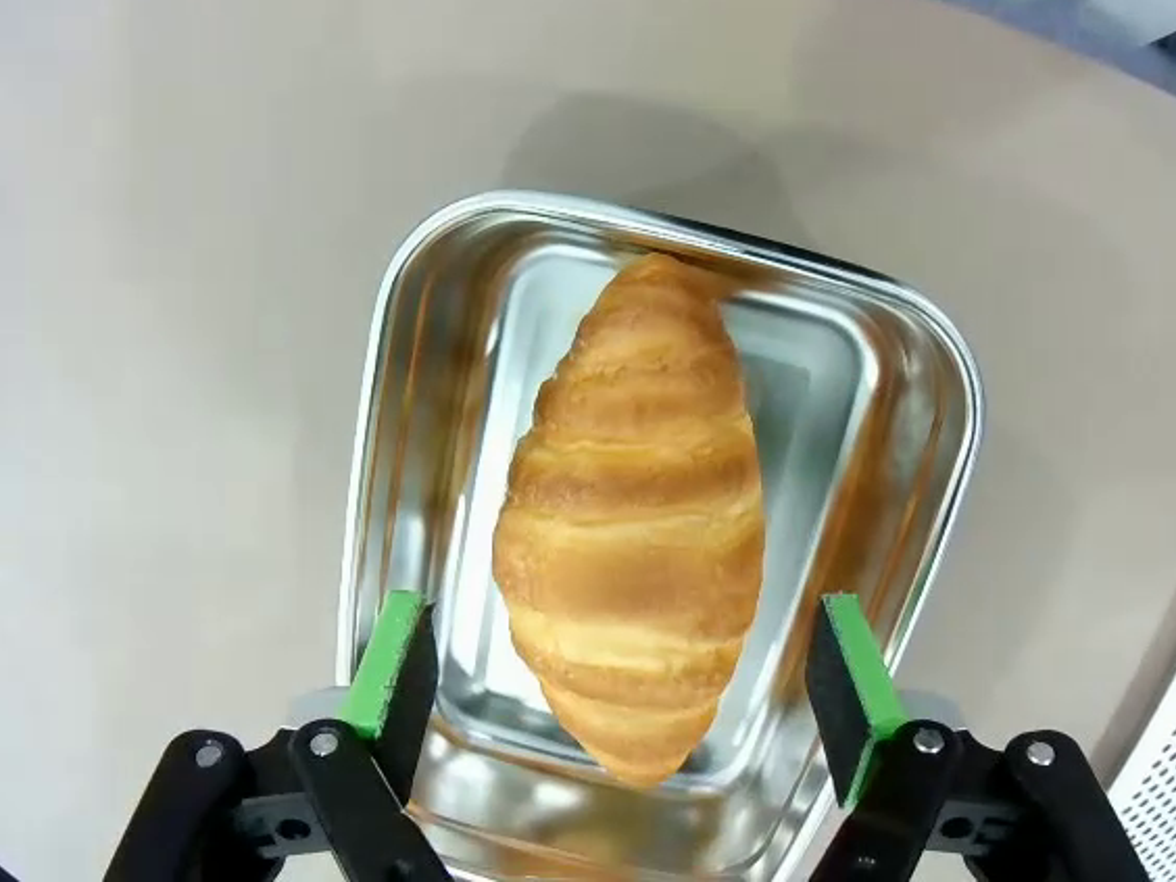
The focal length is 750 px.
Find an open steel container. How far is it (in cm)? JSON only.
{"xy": [386, 507], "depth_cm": 17.4}
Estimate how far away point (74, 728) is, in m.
0.276
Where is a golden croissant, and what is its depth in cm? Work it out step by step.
Pixel: (630, 507)
Endpoints: (507, 485), (764, 549)
Span in the image = sqrt((764 - 507)^2 + (549 - 485)^2) = 265 px
Physical span ≈ 6.4 cm
Distance = focal length * physical span / span in the image = 750 * 6.4 / 265 = 18.1 cm
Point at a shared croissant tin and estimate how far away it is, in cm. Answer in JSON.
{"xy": [910, 424], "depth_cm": 17.1}
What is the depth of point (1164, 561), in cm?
19.8
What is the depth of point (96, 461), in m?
0.233
